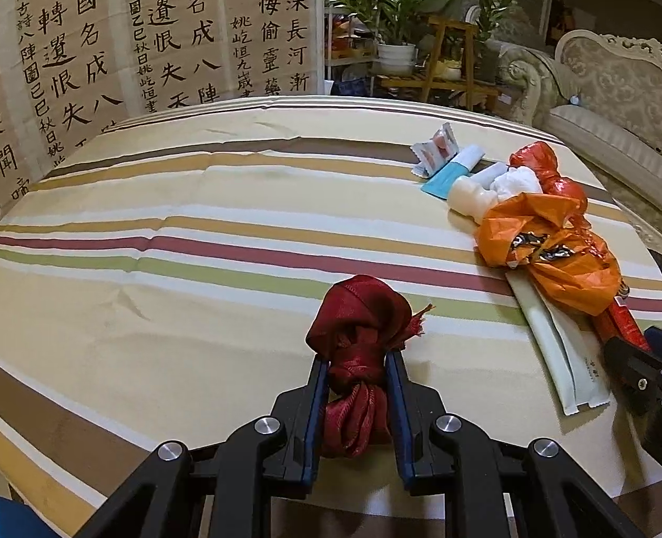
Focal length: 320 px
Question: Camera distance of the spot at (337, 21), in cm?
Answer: Approximately 132.6 cm

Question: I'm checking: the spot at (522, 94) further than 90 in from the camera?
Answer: Nope

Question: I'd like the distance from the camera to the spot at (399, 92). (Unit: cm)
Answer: Approximately 127.9 cm

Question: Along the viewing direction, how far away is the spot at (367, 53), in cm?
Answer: Approximately 122.2 cm

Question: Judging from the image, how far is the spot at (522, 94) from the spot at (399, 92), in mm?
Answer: Approximately 678 mm

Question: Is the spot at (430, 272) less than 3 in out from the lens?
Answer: Nope

